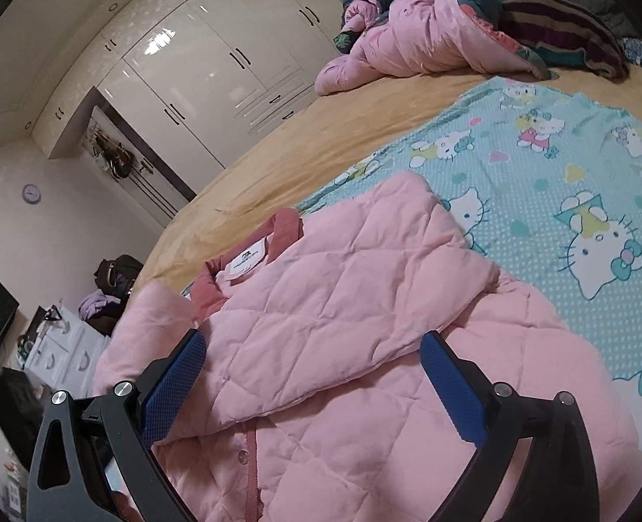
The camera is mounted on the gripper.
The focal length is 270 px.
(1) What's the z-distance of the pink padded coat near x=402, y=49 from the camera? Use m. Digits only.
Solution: 0.617
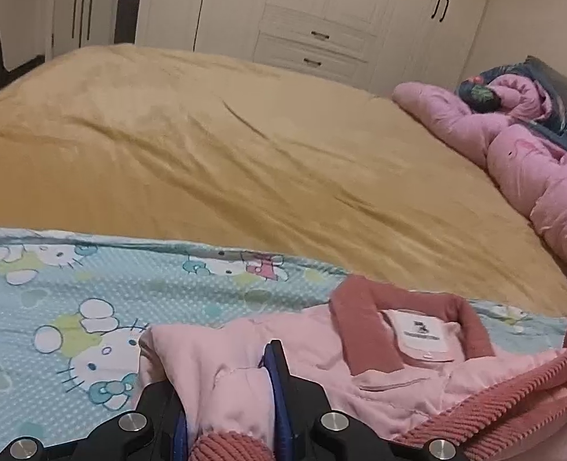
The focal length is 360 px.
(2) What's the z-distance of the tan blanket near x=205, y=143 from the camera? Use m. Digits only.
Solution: 0.632
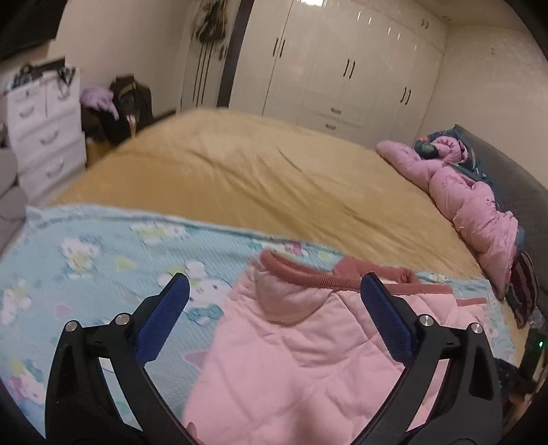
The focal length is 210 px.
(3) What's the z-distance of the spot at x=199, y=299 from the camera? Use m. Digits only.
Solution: 0.284
